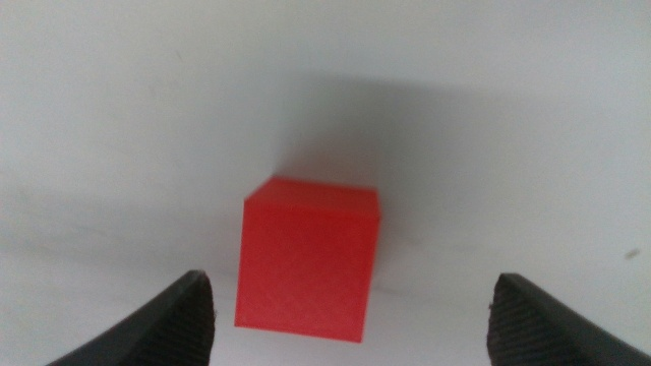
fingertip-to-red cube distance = 45 mm.
